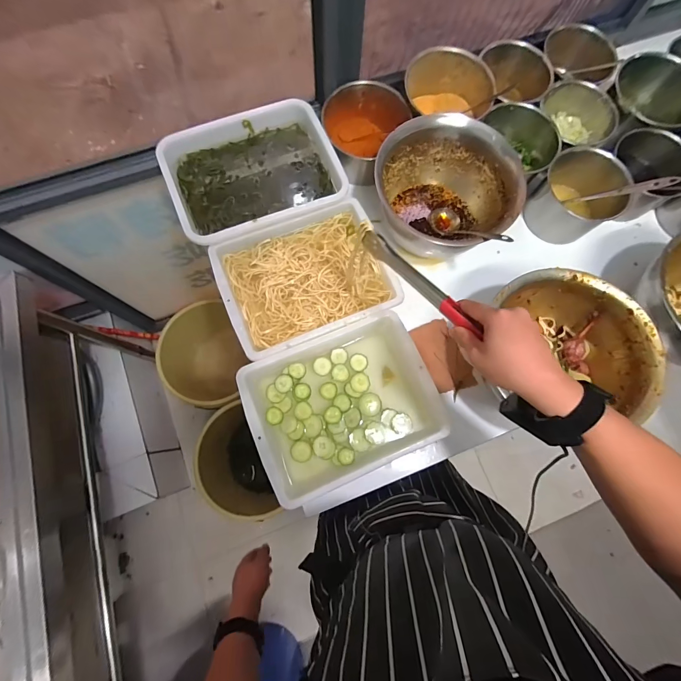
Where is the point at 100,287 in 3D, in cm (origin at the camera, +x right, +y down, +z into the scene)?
(-80.4, -17.6, 111.5)

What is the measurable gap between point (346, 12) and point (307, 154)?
0.24 meters

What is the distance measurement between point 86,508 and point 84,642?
268 millimetres

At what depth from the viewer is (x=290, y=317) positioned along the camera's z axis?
0.64 meters

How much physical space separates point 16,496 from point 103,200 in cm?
67.5

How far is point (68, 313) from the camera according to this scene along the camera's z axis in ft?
3.45

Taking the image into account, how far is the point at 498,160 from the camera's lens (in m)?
0.66

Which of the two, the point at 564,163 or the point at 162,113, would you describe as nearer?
the point at 564,163

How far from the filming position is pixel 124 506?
3.372 feet

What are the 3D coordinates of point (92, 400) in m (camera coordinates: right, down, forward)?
(-0.765, 0.185, 1.026)

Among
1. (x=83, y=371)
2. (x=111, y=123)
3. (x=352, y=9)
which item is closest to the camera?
(x=352, y=9)

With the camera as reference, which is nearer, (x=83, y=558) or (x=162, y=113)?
(x=83, y=558)

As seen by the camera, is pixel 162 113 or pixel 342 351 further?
pixel 162 113

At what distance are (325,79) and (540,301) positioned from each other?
2.091 feet

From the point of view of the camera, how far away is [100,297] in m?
1.12

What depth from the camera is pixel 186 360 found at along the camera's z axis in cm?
121.2

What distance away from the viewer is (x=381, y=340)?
25.88 inches

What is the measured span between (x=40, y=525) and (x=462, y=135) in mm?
1054

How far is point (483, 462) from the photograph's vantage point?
4.402 ft

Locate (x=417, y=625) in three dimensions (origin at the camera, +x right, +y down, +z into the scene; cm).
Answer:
(6.6, 24.6, 28.7)

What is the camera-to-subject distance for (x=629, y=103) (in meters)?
0.81

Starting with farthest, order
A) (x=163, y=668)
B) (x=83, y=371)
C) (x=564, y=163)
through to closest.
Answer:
(x=163, y=668) > (x=83, y=371) > (x=564, y=163)

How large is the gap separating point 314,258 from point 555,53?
78.7 cm
